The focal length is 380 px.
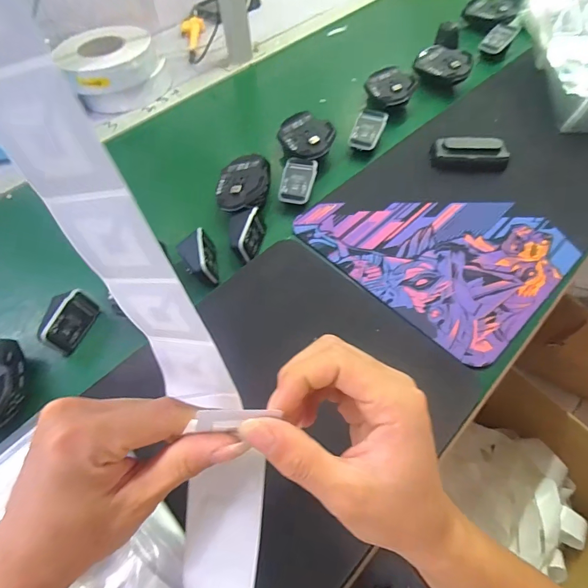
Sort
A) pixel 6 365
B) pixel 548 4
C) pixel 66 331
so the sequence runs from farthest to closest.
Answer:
pixel 548 4
pixel 66 331
pixel 6 365

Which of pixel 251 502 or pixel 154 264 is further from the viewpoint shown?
pixel 251 502

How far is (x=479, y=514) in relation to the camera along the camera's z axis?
0.706 meters

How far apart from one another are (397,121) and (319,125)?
0.172 meters

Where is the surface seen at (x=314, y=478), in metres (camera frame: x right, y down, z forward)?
(0.010, 0.086, 0.180)

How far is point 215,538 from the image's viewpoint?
0.221 metres

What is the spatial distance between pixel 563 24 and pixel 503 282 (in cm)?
56.7

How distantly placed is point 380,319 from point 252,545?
27.7cm

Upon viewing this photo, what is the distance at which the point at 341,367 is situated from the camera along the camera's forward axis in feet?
0.627

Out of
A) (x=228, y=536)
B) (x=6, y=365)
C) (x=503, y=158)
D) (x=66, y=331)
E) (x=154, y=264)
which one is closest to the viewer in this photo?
(x=154, y=264)

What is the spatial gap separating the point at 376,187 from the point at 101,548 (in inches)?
19.70

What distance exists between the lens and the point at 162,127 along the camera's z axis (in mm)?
796

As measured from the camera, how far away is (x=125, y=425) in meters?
0.180

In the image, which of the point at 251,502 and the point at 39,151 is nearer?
the point at 39,151

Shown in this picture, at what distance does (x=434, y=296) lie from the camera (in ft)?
1.494

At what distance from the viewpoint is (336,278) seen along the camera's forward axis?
46.8 cm

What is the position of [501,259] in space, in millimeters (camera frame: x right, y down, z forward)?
(258, -43, 478)

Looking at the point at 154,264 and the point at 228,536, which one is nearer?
the point at 154,264

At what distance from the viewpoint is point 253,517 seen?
22.3cm

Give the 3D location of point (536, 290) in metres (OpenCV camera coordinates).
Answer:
(0.285, -0.004, 0.452)

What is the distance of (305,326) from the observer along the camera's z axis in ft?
1.390

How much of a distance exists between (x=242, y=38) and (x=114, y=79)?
0.266 m

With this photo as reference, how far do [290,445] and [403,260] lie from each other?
35.4cm
